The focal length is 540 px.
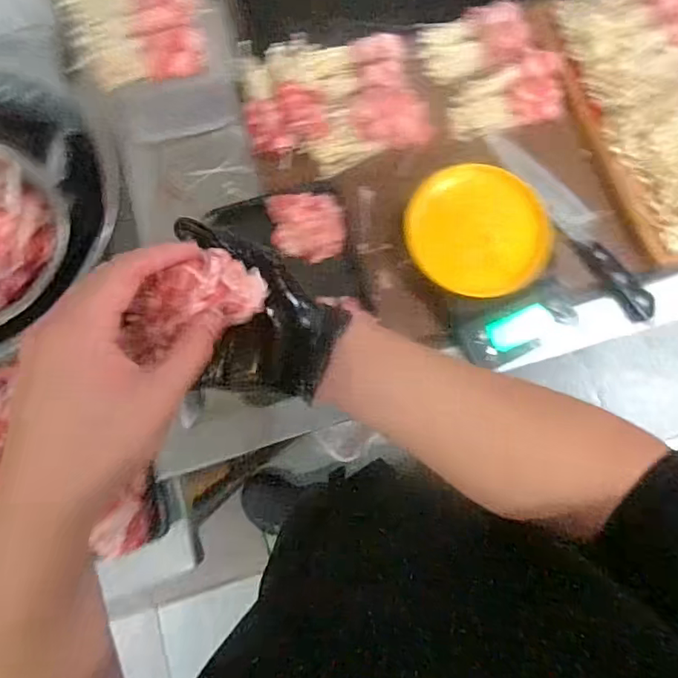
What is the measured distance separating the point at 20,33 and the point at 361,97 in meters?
0.39

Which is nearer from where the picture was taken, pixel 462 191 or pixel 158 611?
pixel 462 191

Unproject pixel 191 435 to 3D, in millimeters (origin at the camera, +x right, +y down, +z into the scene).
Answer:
(-158, 97, 606)

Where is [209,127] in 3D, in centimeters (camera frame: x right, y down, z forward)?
(-15.5, -25.9, 62.3)

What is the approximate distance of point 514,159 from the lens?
2.068ft

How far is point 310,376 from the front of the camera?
36.1 cm

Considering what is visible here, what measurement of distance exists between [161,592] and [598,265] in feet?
1.94

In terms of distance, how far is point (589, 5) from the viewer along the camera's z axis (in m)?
0.60

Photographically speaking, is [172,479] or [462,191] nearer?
[462,191]

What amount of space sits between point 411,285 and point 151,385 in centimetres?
37.1

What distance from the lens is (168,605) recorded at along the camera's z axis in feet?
2.06

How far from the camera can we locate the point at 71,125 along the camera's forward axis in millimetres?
615

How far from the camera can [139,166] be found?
1.941 feet

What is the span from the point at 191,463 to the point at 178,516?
0.06 metres

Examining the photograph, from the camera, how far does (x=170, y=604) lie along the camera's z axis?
0.63 m

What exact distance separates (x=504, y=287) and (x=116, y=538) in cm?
47.0

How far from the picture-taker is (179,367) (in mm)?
299

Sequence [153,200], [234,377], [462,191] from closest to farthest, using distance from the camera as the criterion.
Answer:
[234,377] < [462,191] < [153,200]

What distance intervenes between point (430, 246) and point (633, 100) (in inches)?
11.58

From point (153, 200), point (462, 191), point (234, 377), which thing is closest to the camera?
point (234, 377)

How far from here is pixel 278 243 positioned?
59.8 cm

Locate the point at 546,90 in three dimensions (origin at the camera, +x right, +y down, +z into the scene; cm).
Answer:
(23.9, -28.9, 58.3)

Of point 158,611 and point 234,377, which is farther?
point 158,611
